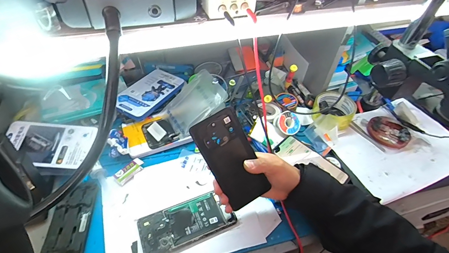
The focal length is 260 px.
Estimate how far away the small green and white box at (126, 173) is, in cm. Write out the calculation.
Edge pixels: (116, 181), (142, 160)
Actual size ≈ 6.7 cm
Apparent size = sqrt((142 - 116)^2 + (181 - 160)^2) = 33 px
Distance = focal length * actual size / apparent size = 260 * 6.7 / 33 = 52.8 cm
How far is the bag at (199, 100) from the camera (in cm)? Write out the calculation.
Edge pixels: (171, 126), (221, 86)
Actual size ≈ 14.0 cm
Apparent size = sqrt((221 - 171)^2 + (126 - 86)^2) = 64 px
Distance = focal length * actual size / apparent size = 260 * 14.0 / 64 = 56.9 cm
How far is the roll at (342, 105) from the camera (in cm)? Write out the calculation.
Edge pixels: (314, 101), (353, 117)
Actual size ≈ 9.9 cm
Apparent size = sqrt((353 - 314)^2 + (117 - 101)^2) = 42 px
Distance = focal length * actual size / apparent size = 260 * 9.9 / 42 = 61.3 cm
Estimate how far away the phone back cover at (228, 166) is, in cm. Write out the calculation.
Edge pixels: (209, 116), (254, 199)
Actual size ≈ 14.7 cm
Apparent size = sqrt((254 - 209)^2 + (199 - 116)^2) = 94 px
Distance = focal length * actual size / apparent size = 260 * 14.7 / 94 = 40.7 cm
